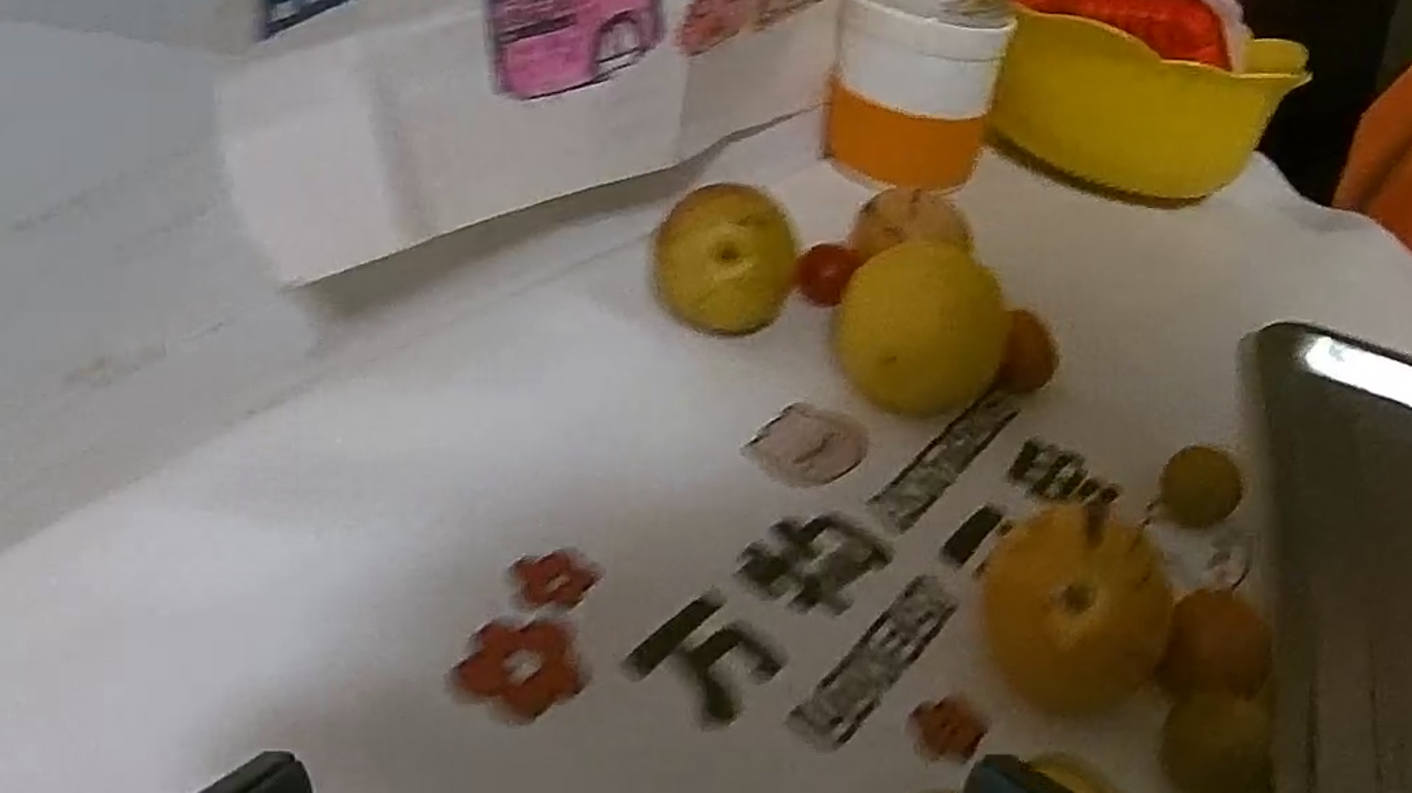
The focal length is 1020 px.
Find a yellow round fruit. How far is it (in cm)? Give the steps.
Position in the image: (921, 322)
Opposite edges: (909, 416), (930, 243)
Size in pixels = sqrt((930 - 909)^2 + (416 - 243)^2) = 174 px
Physical size: about 5.7 cm
Depth = focal length * physical size / size in pixels = 1020 * 5.7 / 174 = 33.4 cm
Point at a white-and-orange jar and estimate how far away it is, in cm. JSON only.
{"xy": [915, 56], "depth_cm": 42.0}
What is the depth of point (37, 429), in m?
0.255
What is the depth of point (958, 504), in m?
0.302
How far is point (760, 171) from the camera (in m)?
0.461
